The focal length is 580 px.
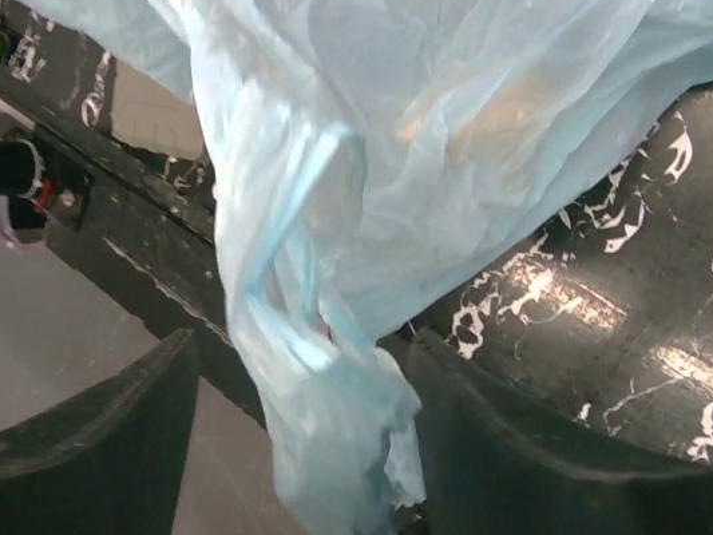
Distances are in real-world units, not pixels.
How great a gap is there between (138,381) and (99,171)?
56.4 cm

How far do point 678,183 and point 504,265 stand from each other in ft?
0.364

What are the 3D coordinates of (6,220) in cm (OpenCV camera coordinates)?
(-44.2, -6.0, 69.5)

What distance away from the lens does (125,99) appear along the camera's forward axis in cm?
49.6

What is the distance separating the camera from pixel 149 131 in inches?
19.10

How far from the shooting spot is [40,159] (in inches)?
24.51

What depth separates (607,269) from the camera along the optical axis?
0.369 m

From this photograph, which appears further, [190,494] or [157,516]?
[190,494]

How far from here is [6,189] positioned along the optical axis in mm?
596

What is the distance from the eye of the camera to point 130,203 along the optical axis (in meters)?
0.580

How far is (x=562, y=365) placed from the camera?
390mm

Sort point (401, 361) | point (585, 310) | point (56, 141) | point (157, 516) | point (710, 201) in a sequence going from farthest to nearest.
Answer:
point (56, 141)
point (401, 361)
point (585, 310)
point (710, 201)
point (157, 516)

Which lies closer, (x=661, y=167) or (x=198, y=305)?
(x=661, y=167)

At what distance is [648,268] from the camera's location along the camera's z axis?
1.176 ft

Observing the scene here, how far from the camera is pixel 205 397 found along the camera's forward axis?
55.4cm

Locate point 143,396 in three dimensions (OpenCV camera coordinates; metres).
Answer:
(-0.035, 0.021, 0.094)

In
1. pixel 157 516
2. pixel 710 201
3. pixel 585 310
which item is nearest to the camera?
pixel 157 516

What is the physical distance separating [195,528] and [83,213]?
14.10 inches

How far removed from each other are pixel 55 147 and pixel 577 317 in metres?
0.560

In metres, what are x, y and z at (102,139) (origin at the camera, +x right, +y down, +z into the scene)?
(-0.269, -0.135, 0.591)

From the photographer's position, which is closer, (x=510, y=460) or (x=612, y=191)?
(x=510, y=460)

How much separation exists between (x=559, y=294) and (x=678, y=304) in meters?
0.066

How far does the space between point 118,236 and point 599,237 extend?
459mm
